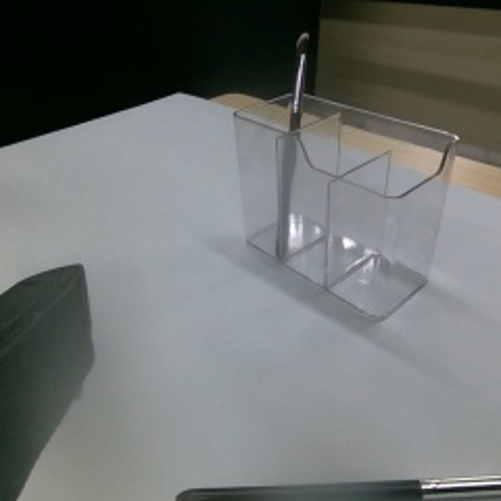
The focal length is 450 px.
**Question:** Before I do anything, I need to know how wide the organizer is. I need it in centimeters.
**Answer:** Probably around 13.2 centimetres.

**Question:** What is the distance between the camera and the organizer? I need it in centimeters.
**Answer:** Its depth is about 24.5 centimetres.

